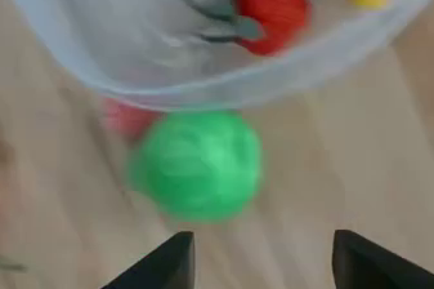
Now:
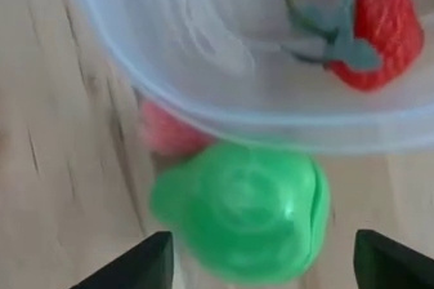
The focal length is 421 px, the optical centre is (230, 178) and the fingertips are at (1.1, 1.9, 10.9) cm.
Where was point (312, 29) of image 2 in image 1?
[212, 16]
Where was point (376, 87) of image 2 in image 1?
[275, 49]
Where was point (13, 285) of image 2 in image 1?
[41, 267]
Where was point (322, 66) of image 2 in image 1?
[233, 42]
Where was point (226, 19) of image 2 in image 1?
[151, 24]
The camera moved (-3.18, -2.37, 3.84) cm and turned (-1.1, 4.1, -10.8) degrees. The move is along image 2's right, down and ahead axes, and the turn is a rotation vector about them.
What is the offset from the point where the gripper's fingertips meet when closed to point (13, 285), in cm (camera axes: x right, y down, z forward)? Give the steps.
Same point in image 1: (41, 267)
Lens distortion: small
Without the rotation = (41, 267) rotated by (1.1, -4.1, 10.8) degrees = (-9, 221)
Parallax in y = 221 − 285 = -64 px
Pixels from centre = 221 − 178 = 43 px
Depth = (focal length × move down − pixels from centre × move ahead) / parallax = (421 × (-2.37) − 43 × 3.84) / (-64) = (-997.77 − 165.12) / (-64) = -1162.89 / (-64) = 18.2 cm
Right of the camera = (x − centre x) × depth / focal length = (13 − 230) × 18.2 / 421 = -9.4 cm
Down from the camera = (y − centre y) × depth / focal length = (285 − 178) × 18.2 / 421 = 4.6 cm
Offset = (right, down, depth) − fingertips = (-9.4, 4.6, 18.2) − (1.1, 1.9, 10.9) = (-10.5, 2.7, 7.3) cm
Is that point where the fingertips would close? no
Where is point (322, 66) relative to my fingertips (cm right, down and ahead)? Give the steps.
Same point in image 1: (233, 42)
Lens distortion: small
Without the rotation = (233, 42) rotated by (1.1, -4.1, 10.8) degrees = (229, 33)
Parallax in x = 229 − 322 = -93 px
Pixels from centre = 229 − 230 = -1 px
Depth = (focal length × move right − pixels from centre × move ahead) / parallax = (421 × (-3.18) − (-1) × 3.84) / (-93) = (-1338.78 − (-3.84)) / (-93) = -1334.94 / (-93) = 14.4 cm
Right of the camera = (x − centre x) × depth / focal length = (322 − 230) × 14.4 / 421 = 3.1 cm
Down from the camera = (y − centre y) × depth / focal length = (66 − 178) × 14.4 / 421 = -3.8 cm
Offset = (right, down, depth) − fingertips = (3.1, -3.8, 14.4) − (1.1, 1.9, 10.9) = (2.0, -5.7, 3.5) cm
Is that point where the fingertips would close? no
